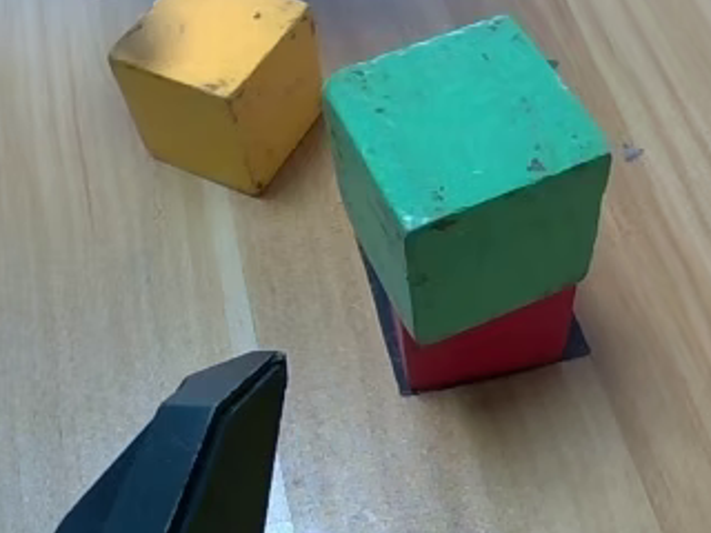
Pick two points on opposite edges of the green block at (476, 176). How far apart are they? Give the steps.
Actual size: about 5.3 cm
Edges: (426, 42), (523, 302)
Apparent size = sqrt((523 - 426)^2 + (302 - 42)^2) = 278 px
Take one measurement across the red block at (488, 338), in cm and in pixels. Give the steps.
Actual size: about 4.0 cm
Edges: (401, 352), (568, 327)
Apparent size = sqrt((568 - 401)^2 + (352 - 327)^2) = 169 px
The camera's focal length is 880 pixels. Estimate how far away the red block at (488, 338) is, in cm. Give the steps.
Depth = focal length * actual size / apparent size = 880 * 4.0 / 169 = 20.8 cm
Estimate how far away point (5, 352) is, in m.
0.223
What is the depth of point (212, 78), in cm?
21.8
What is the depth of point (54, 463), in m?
0.208
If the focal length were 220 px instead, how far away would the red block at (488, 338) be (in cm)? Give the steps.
Depth = focal length * actual size / apparent size = 220 * 4.0 / 169 = 5.2 cm
